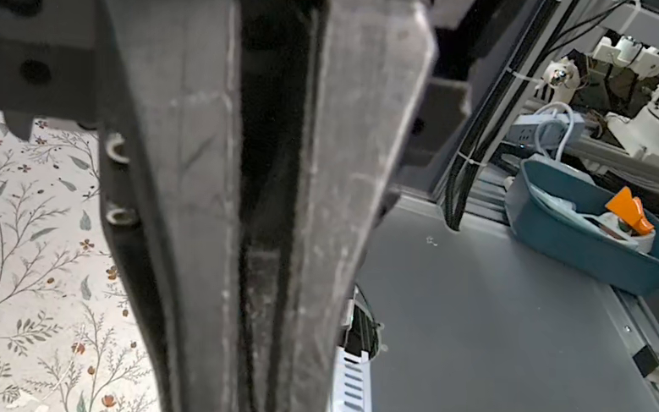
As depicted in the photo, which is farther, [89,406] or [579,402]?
[579,402]

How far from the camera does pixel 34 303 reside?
0.481m

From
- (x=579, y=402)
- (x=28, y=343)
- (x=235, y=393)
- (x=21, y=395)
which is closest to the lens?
(x=235, y=393)

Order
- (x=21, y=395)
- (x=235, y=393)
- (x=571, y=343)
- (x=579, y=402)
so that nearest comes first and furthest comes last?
1. (x=235, y=393)
2. (x=21, y=395)
3. (x=579, y=402)
4. (x=571, y=343)

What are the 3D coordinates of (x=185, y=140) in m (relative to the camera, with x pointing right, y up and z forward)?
(-0.024, 0.010, 0.091)

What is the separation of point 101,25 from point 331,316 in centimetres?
6.2

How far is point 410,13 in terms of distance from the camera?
112 millimetres

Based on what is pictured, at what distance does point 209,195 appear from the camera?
0.297ft

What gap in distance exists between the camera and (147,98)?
9.1 cm

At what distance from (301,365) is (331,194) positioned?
2.8 cm

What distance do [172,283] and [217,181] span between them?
0.017 metres

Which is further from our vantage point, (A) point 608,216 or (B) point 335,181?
(A) point 608,216

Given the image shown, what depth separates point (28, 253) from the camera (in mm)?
522

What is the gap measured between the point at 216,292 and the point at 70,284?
0.491 m

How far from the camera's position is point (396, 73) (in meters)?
0.108

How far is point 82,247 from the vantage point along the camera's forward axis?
0.557m

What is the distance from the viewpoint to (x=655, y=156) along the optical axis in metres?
1.281

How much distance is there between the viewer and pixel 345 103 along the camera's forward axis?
0.339ft

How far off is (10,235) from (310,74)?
21.09 inches

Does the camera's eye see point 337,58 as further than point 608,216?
No

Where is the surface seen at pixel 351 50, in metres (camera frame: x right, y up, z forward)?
(0.003, 0.025, 0.106)

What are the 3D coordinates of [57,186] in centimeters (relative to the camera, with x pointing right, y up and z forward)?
(-31.1, 2.2, 60.9)
